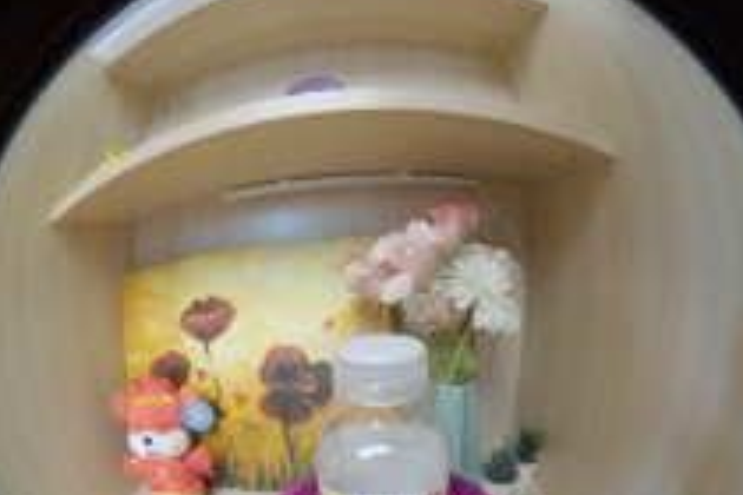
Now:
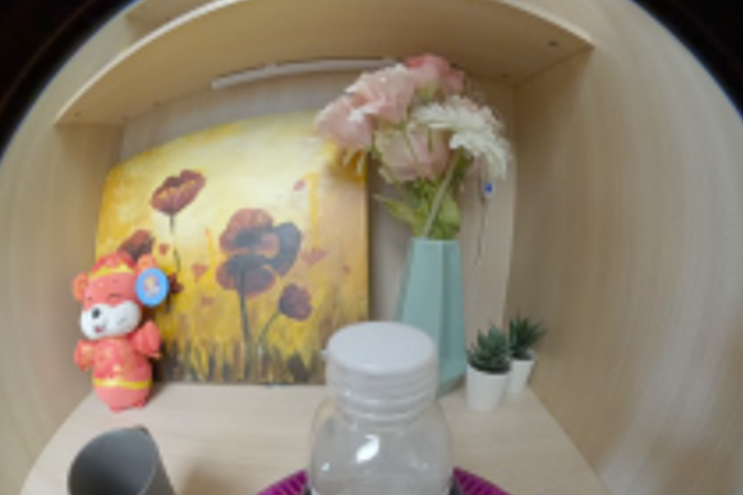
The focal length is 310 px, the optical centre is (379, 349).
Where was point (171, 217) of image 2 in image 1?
[205, 344]
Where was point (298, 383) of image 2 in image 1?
hidden
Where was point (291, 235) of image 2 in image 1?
[326, 372]
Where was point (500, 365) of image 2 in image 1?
[509, 477]
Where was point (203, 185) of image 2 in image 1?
[234, 316]
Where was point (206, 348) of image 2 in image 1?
[255, 465]
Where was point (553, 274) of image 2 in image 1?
[557, 391]
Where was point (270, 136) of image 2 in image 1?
[295, 267]
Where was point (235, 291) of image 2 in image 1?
[278, 420]
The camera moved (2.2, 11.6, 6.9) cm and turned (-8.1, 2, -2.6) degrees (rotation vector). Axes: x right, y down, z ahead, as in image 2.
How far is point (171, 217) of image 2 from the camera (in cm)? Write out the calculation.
In image 1: (205, 344)
Lens distortion: too large to triangulate
Estimated depth ≈ 35.1 cm
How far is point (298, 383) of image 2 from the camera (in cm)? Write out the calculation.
In image 1: hidden, so can't triangulate
Estimated depth ≈ 41.9 cm
